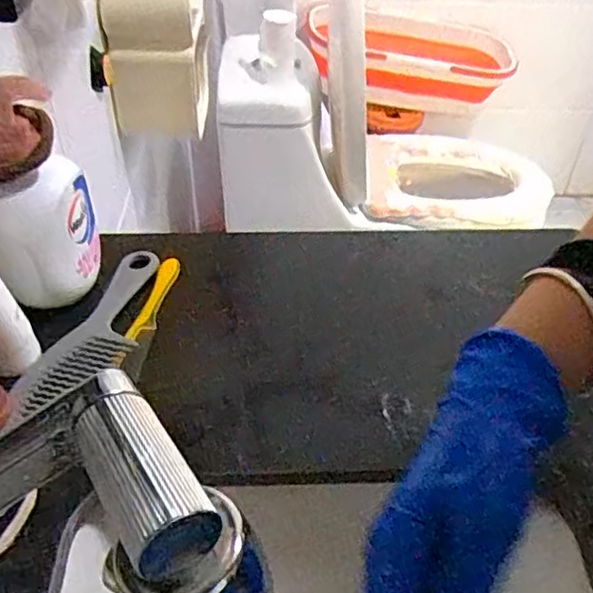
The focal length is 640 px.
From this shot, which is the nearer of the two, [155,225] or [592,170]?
[155,225]

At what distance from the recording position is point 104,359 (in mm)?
471

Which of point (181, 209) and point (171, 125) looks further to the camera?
point (181, 209)

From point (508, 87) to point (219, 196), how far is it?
1002mm

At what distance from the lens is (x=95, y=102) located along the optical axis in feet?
2.739

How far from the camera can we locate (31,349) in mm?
462

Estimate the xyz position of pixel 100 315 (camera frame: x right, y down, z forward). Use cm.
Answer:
(-15.3, 1.5, 50.1)

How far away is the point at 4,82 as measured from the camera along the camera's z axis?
0.428 m

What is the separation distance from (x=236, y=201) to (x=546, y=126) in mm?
1125

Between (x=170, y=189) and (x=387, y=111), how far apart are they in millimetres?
798

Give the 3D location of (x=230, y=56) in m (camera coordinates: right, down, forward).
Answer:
(-0.128, -0.463, 1.264)

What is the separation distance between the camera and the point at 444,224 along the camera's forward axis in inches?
50.80

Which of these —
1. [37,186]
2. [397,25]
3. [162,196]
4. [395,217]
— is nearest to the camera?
[37,186]

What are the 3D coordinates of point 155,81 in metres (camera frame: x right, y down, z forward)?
(-0.190, -0.291, 0.882)

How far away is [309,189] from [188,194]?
0.246 metres

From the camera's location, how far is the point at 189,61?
2.930 ft

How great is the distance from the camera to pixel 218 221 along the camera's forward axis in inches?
48.96

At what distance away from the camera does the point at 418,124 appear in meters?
1.750

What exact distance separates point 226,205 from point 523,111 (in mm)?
1059

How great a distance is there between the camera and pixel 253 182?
1212 mm

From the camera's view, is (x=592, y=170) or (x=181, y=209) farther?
(x=592, y=170)

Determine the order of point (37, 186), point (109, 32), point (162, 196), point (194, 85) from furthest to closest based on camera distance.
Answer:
point (162, 196) > point (194, 85) > point (109, 32) > point (37, 186)

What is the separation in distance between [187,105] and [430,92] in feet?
3.046
